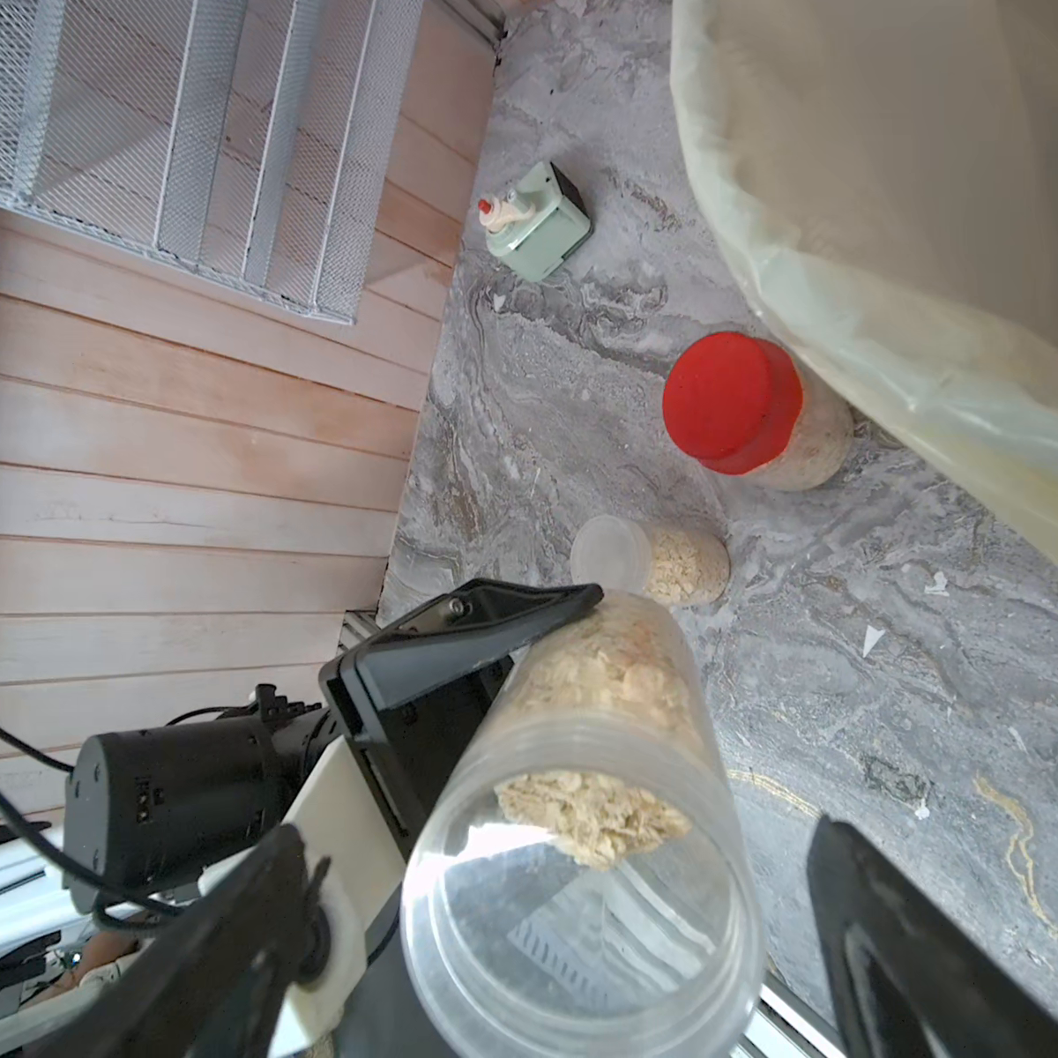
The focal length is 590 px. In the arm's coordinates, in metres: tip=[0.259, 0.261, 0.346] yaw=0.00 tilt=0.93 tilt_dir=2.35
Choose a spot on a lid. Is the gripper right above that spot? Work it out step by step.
Lid: pixel (609, 548)
Where the gripper would land: (968, 688)
Error right in the image ≈ -0.165 m
Error up in the image ≈ 0.075 m
Image right, in the arm's axes = (cos(yaw), sin(yaw)) = (cos(0.00), sin(0.00)) = (1.000, 0.000)
Image up, in the arm's axes = (-sin(yaw), cos(yaw)) = (0.000, 1.000)
Move = error right * image right + error up * image up = -0.165 * (1.000, 0.000) + 0.075 * (0.000, 1.000) = (-0.165, 0.075) m
Target = tip + move = (0.259, 0.261) + (-0.165, 0.075) = (0.094, 0.336) m
Length of the move = sqrt((-0.165)^2 + 0.075^2) = 0.181 m
Lined up (within 0.02 m)? 0.181 >= 0.02, so no
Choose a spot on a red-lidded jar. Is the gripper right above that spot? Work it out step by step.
Red-lidded jar: pixel (756, 416)
Where the gripper would land: (968, 688)
Error right in the image ≈ -0.059 m
Error up in the image ≈ 0.130 m
Image right, in the arm's axes = (cos(yaw), sin(yaw)) = (cos(0.00), sin(0.00)) = (1.000, 0.000)
Image up, in the arm's axes = (-sin(yaw), cos(yaw)) = (0.000, 1.000)
Move = error right * image right + error up * image up = -0.059 * (1.000, 0.000) + 0.130 * (0.000, 1.000) = (-0.059, 0.130) m
Target = tip + move = (0.259, 0.261) + (-0.059, 0.130) = (0.200, 0.391) m
Length of the move = sqrt((-0.059)^2 + 0.130^2) = 0.143 m
Lined up (within 0.02 m)? 0.143 >= 0.02, so no
